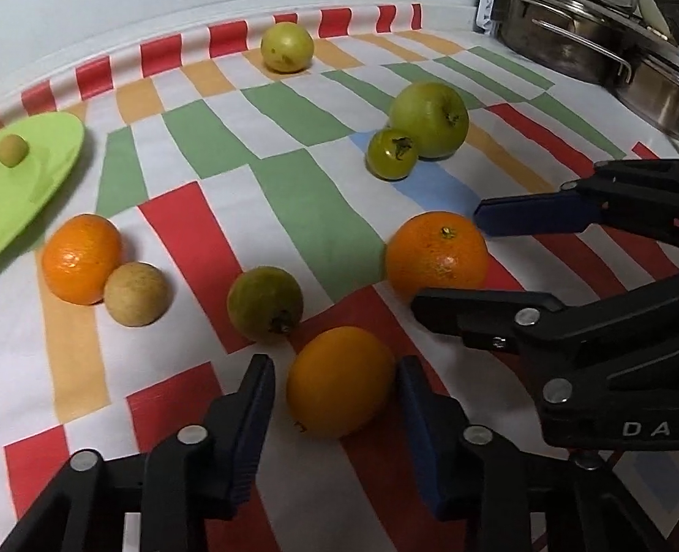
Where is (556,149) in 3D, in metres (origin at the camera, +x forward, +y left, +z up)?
(0.257, -0.177, 0.102)

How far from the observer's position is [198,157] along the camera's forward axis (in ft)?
0.719

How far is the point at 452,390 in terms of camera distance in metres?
0.132

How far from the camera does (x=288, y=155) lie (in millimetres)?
222

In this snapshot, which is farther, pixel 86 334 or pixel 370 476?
pixel 86 334

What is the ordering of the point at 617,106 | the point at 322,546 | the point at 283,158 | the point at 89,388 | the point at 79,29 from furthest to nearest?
the point at 617,106
the point at 79,29
the point at 283,158
the point at 89,388
the point at 322,546

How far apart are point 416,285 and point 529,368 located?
0.059 metres

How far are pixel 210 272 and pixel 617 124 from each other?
0.460 m

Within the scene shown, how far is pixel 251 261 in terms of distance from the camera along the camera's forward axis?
0.166 meters

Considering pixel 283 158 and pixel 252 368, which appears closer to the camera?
pixel 252 368

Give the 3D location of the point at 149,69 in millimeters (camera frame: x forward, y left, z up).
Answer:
(313, 198, 215)

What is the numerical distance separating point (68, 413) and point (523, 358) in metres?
0.162

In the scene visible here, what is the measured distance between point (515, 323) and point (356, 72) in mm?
306

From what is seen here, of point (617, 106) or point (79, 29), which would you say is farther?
point (617, 106)

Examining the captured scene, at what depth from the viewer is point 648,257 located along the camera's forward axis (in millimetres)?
185

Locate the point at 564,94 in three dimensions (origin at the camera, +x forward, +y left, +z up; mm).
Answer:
(317, -243, 194)

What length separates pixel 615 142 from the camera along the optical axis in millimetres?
275

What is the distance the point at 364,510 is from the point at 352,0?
51.7 centimetres

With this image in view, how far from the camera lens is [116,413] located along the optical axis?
11.7 centimetres

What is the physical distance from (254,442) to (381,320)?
0.257ft

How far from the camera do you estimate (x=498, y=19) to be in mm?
475

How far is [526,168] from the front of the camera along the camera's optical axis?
9.10 inches

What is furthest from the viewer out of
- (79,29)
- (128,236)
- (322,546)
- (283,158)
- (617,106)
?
(617,106)
